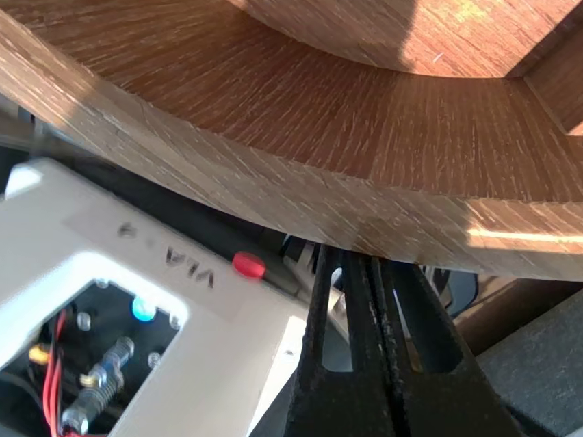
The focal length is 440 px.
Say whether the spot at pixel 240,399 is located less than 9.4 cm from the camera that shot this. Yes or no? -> No.
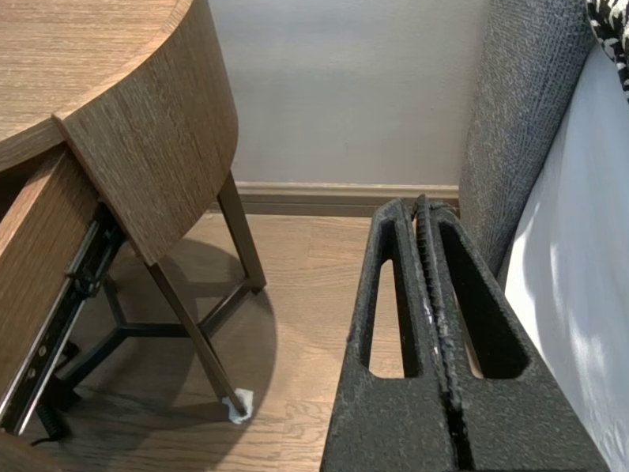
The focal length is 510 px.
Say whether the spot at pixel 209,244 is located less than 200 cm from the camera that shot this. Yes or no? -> Yes.
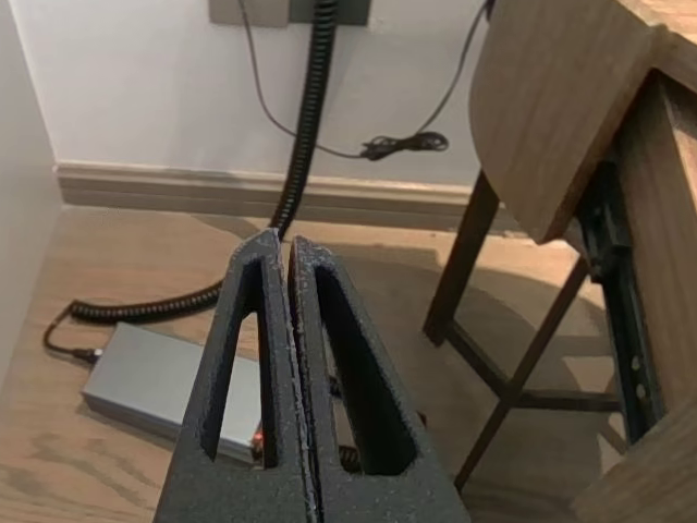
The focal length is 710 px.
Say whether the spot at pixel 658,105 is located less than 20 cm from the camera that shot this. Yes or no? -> No.
